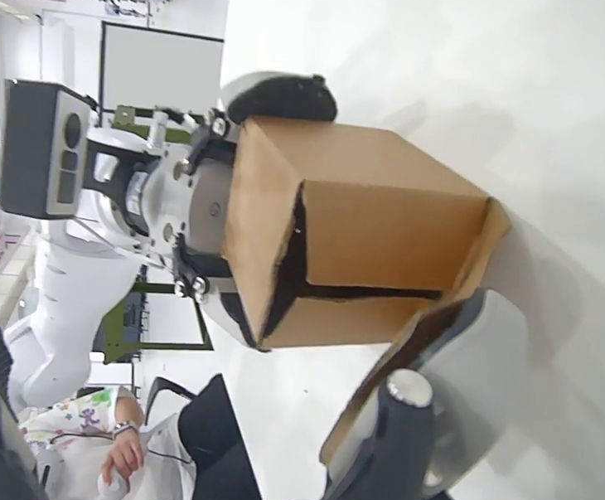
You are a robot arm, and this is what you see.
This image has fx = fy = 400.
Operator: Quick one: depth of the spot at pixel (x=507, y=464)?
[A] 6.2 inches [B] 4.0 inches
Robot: A
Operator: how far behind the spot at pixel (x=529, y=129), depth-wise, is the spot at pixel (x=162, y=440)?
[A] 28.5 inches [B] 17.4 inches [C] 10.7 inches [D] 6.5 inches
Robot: A
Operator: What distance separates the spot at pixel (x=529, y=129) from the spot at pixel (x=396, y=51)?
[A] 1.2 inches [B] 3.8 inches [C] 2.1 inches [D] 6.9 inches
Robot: B
